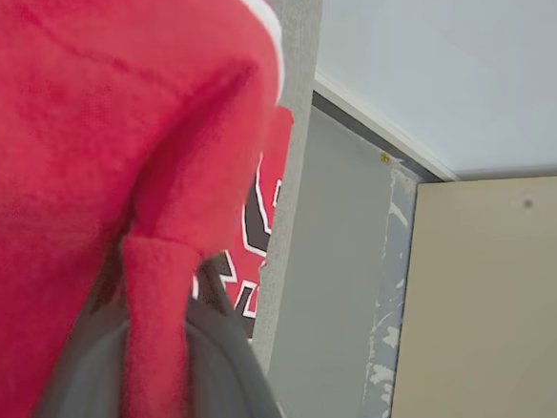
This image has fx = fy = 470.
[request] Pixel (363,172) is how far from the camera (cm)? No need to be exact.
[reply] Estimated at 93 centimeters.
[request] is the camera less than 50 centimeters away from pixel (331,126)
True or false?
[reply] False.
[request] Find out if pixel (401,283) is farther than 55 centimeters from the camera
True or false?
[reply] True.
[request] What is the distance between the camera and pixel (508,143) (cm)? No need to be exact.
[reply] Its depth is about 84 centimeters.
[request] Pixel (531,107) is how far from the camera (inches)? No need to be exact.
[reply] It's 29 inches away.
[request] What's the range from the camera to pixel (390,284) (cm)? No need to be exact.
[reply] Depth: 100 centimeters.
